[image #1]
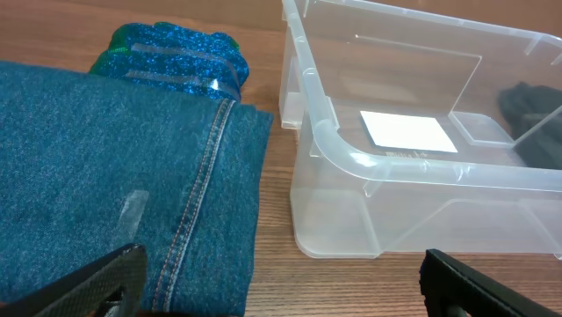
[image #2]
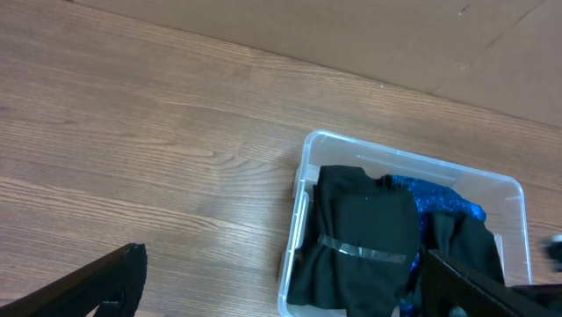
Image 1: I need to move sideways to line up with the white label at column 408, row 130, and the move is 17.5 cm to the right.
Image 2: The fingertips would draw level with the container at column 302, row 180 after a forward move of 30.1 cm.
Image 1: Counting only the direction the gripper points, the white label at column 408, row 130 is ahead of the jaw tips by 30.4 cm.
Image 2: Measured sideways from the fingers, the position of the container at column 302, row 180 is 2.8 cm to the right.
